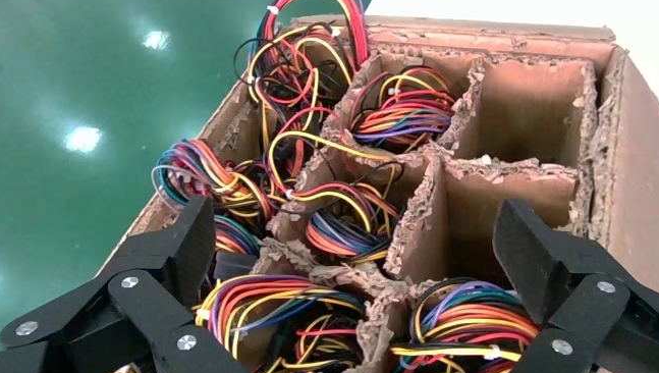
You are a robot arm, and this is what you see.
I'd like the distance from the camera to the power supply located at <463, 329>. Answer in a sentence.
From the viewpoint of this photo, the power supply located at <463, 329> is 20.3 centimeters away.
How far is the power supply located at <463, 329> located from pixel <642, 328>? Answer in a sentence.
The segment joining the power supply located at <463, 329> and pixel <642, 328> has a length of 11.0 centimeters.
distance from pixel <449, 262> to pixel <362, 106>? Answer in a sentence.
The estimated distance from pixel <362, 106> to pixel <449, 262> is 13.9 centimeters.
Depth to pixel <405, 153>, please. Answer in a sentence.
Pixel <405, 153> is at a depth of 29.1 centimeters.
How far does the camera sit from pixel <362, 106>? Answer in a sentence.
The distance between the lens and pixel <362, 106> is 32.9 centimeters.
depth from camera for pixel <572, 29>
Answer in a sentence.
Pixel <572, 29> lies at roughly 30.9 centimeters from the camera.
